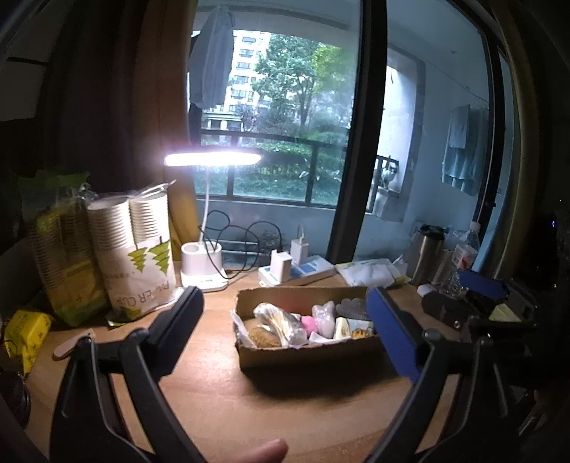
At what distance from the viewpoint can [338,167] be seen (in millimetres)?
643

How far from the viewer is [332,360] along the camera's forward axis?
0.30 meters

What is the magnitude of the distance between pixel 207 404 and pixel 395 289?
513 mm

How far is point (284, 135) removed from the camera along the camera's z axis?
582 mm

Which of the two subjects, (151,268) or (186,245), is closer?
(151,268)

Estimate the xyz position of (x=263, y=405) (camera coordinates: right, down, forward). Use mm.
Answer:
(-26, 235, 221)

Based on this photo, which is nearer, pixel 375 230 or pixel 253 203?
pixel 253 203

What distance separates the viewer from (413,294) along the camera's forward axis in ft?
1.63

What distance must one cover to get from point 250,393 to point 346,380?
147 mm

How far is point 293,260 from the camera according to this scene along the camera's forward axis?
0.56 m

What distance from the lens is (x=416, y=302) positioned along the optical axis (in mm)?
461

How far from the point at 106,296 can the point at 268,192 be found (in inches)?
19.88

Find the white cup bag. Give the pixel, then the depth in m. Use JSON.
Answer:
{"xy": [143, 270], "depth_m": 0.299}

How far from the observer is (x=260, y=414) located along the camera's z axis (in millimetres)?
207

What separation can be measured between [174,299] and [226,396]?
232mm

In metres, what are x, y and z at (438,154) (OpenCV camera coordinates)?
(1.528, -0.740, 1.656)

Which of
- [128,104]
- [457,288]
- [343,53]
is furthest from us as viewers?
[343,53]

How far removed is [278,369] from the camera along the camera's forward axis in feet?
0.93
